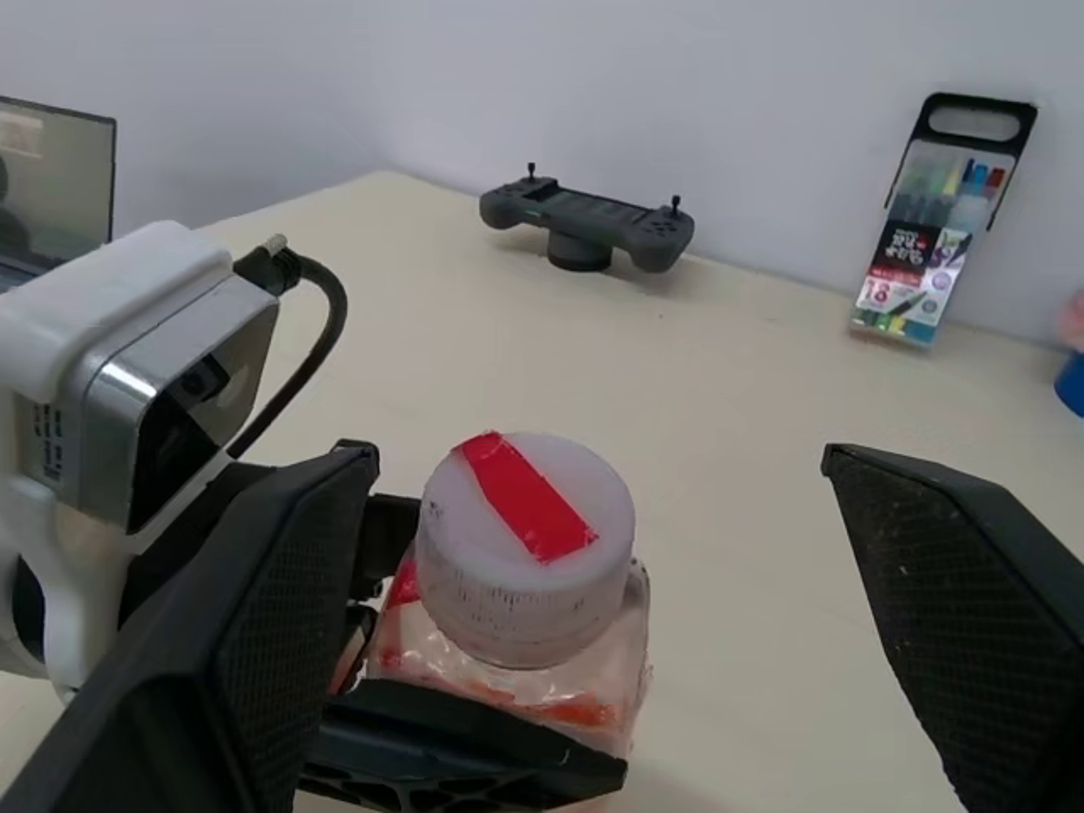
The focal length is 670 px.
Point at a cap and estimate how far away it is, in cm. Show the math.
Position in the image: (525, 537)
Edges: (415, 551), (630, 551)
Apparent span = 630 - 415 = 215 px
Physical span ≈ 3.7 cm
Depth = focal length × physical span / apparent span = 670 × 3.7 / 215 = 11.5 cm
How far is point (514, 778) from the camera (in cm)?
11.5
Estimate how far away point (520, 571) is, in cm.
10.4
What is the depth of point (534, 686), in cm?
11.6
